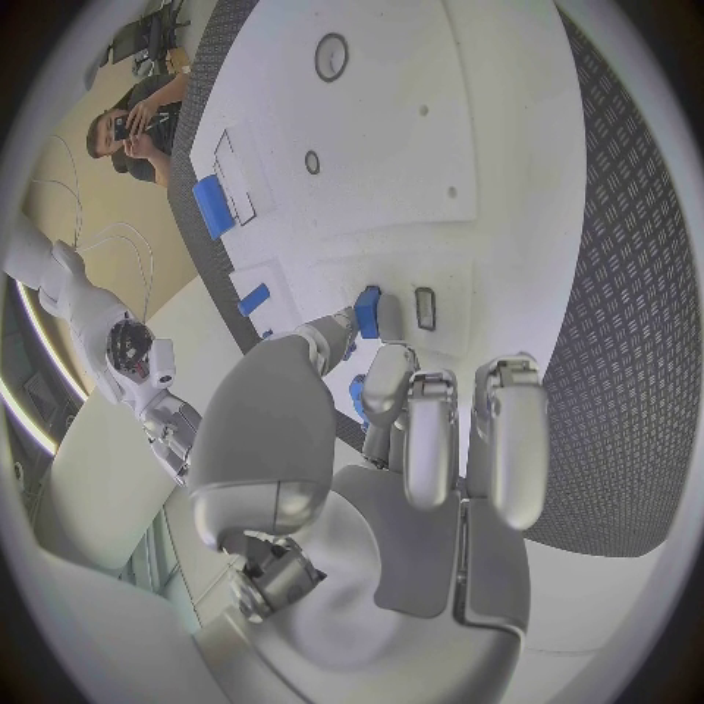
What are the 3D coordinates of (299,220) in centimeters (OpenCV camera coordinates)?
(-4.0, -7.9, 12.9)

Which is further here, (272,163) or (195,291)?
(195,291)

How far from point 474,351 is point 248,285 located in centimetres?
25.1

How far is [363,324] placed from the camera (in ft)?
0.389

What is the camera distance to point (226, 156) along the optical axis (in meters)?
0.114

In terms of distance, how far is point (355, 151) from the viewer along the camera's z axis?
79mm

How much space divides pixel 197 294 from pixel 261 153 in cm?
140.8

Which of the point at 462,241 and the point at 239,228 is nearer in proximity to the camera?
the point at 462,241

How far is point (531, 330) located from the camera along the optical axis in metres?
0.077

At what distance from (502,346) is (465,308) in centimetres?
2.9

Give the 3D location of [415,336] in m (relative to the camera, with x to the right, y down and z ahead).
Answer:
(0.040, -0.010, 0.124)

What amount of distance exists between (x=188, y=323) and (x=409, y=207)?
1492mm

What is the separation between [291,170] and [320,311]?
0.316 feet

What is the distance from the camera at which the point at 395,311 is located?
117mm

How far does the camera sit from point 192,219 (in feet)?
0.947

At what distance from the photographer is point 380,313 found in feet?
0.380

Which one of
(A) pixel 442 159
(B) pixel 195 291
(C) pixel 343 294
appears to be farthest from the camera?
(B) pixel 195 291

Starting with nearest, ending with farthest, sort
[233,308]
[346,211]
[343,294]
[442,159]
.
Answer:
[442,159], [346,211], [343,294], [233,308]

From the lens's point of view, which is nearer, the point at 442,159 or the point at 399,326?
the point at 442,159

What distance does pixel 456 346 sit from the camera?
0.358 feet

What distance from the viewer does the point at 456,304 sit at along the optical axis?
0.095 m

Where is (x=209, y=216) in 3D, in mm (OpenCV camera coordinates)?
(-160, -123, 164)

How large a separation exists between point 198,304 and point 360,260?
1461 millimetres
